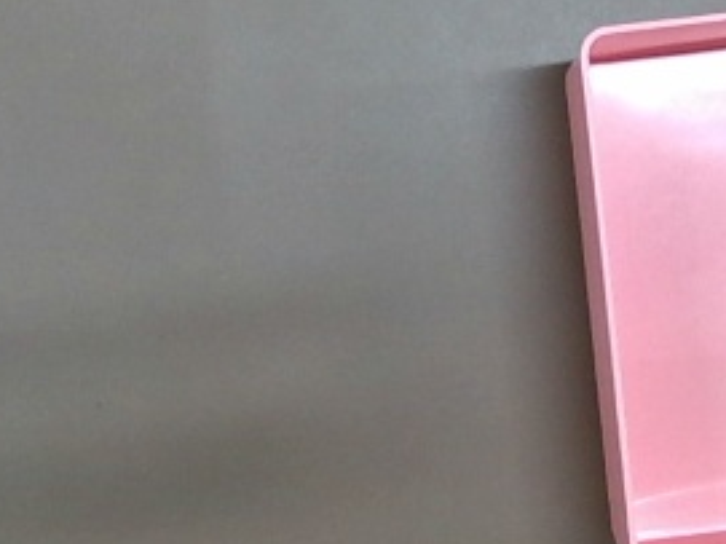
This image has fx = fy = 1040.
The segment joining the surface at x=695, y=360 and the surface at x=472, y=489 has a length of 0.159 m.
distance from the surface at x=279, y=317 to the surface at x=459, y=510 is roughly 0.165 m
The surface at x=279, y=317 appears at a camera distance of 0.637 m.
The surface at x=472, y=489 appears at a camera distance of 0.648 m.
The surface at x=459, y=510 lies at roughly 0.650 m from the camera.
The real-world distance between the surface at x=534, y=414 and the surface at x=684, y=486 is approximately 0.107 m.
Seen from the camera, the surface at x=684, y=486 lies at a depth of 0.646 m.
